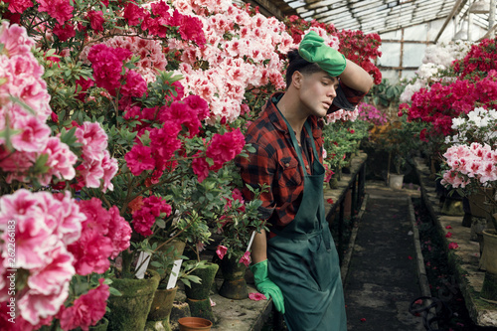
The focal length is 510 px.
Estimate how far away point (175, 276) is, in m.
1.533
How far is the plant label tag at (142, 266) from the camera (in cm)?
142.0
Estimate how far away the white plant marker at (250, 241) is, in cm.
200.1
